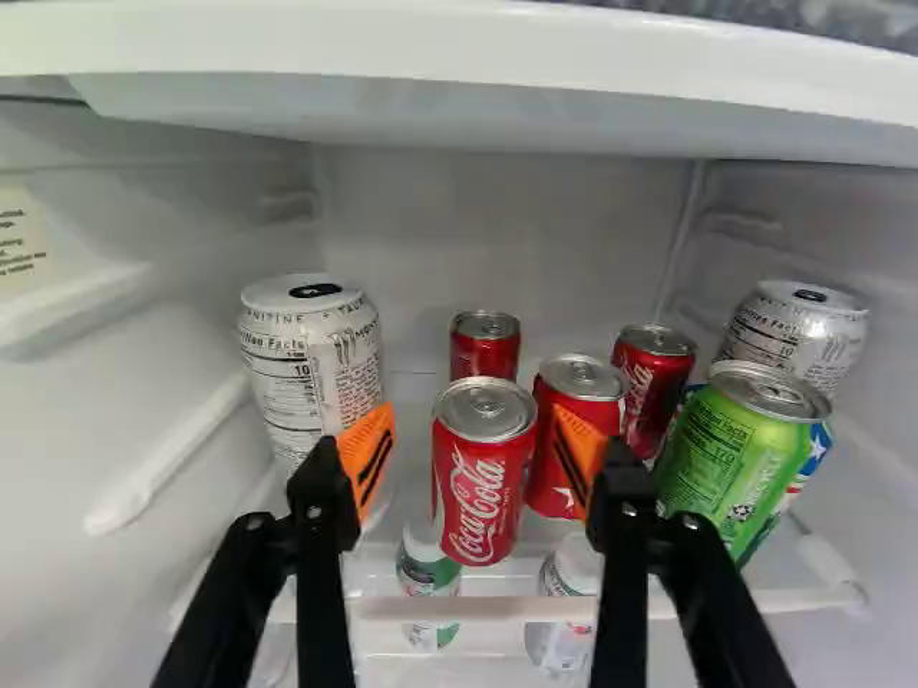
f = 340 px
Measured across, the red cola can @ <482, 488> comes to 4.9 centimeters.
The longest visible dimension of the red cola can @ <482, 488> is 11.0 centimeters.
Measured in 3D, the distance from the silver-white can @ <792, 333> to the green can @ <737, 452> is 8.1 centimeters.
